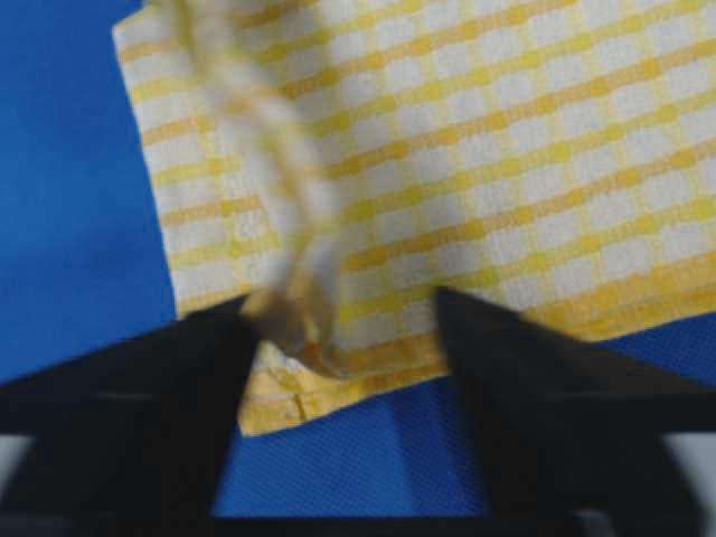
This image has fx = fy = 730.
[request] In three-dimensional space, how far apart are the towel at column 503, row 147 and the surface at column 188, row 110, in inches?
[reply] Around 3.5 in.
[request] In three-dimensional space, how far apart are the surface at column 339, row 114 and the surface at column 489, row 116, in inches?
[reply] Around 1.5 in.
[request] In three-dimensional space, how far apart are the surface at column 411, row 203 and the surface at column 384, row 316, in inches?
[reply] Around 1.2 in.
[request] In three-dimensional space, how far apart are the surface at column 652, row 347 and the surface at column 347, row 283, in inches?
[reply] Around 3.0 in.
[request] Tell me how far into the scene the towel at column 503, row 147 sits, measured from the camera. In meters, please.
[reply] Estimated at 0.183 m.
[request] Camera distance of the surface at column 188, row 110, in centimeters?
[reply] It's 20.5 cm away.
